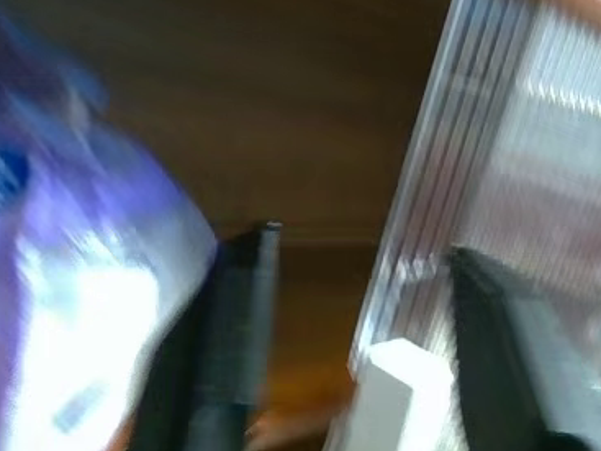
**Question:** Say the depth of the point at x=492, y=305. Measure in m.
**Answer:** 0.091 m

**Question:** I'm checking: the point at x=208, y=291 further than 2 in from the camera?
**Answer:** yes

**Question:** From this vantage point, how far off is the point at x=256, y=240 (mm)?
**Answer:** 104 mm

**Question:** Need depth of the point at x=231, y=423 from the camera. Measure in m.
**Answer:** 0.069 m

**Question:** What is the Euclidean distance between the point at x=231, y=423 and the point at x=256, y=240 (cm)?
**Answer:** 4.0 cm

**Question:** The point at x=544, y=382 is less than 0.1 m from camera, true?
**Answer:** yes

